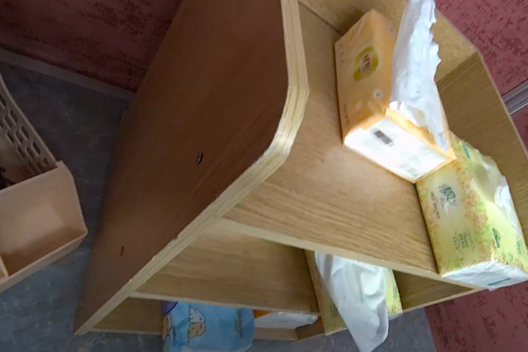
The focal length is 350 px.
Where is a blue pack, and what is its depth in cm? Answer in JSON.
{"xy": [205, 333], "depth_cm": 42.6}
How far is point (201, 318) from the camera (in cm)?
43.0
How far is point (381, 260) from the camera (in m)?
0.265
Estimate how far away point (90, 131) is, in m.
0.507
